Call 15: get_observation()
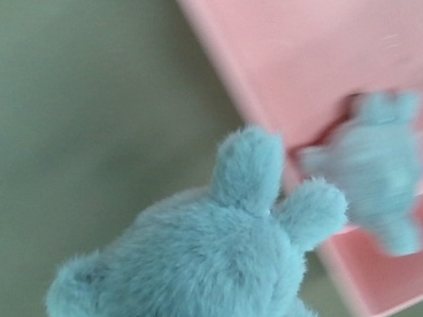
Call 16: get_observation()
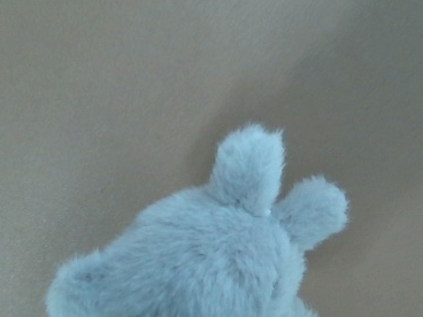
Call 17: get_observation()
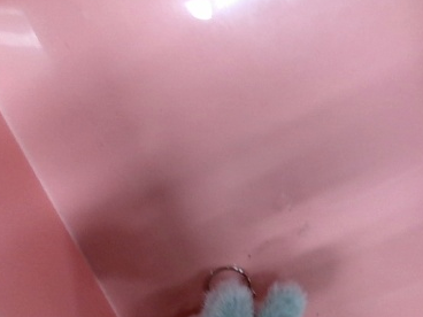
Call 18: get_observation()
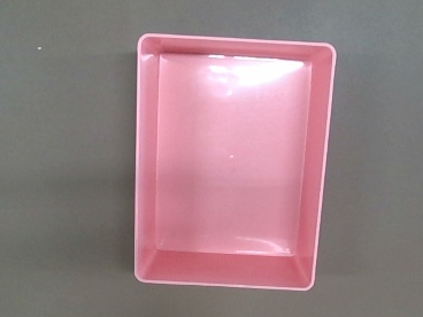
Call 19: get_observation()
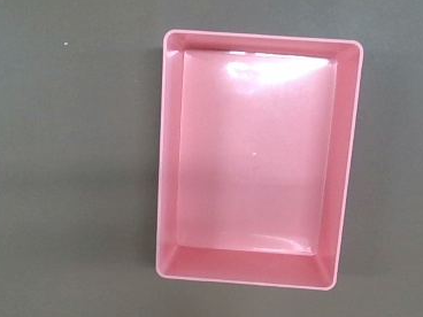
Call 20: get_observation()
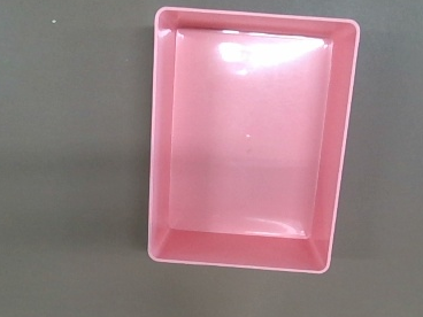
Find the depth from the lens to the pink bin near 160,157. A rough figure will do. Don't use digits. Sixty-one centimetres
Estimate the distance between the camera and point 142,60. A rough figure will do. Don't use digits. Sixty-four centimetres
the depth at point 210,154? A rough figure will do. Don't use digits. Sixty-six centimetres
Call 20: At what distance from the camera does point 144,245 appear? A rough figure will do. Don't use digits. Sixty-nine centimetres
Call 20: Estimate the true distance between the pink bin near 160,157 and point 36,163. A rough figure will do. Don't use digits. Twenty-one centimetres
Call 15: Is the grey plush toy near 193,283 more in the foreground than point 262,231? Yes
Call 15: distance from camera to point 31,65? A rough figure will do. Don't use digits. Thirty-three centimetres
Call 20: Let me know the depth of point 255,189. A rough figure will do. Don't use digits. Sixty-seven centimetres
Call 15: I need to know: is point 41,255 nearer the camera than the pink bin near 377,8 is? No
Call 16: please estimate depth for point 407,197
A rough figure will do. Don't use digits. Twenty-two centimetres
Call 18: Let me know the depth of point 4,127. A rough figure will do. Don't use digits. Sixty-seven centimetres
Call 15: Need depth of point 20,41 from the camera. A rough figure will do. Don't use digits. Thirty-three centimetres
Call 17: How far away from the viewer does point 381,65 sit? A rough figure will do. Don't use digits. Twenty-one centimetres
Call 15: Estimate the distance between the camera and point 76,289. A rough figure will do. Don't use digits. Fourteen centimetres
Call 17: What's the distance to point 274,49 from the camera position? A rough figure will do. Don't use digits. Twenty-one centimetres
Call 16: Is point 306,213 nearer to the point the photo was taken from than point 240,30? Yes
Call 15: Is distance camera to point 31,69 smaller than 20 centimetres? No
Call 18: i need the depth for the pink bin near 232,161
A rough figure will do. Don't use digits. Sixty-seven centimetres
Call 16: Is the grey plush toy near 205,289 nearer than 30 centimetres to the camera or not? Yes
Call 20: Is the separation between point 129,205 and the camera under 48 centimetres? No
